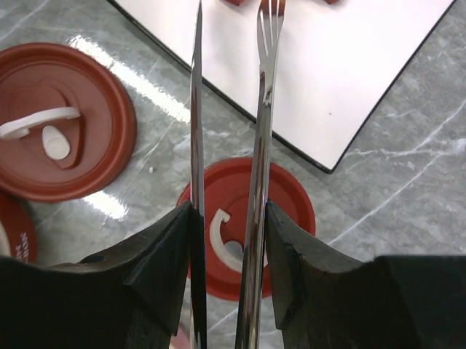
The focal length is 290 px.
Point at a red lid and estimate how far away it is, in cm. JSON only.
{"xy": [44, 76], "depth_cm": 20.2}
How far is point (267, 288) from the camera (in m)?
0.233
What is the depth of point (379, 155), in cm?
25.7
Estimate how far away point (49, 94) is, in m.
0.202
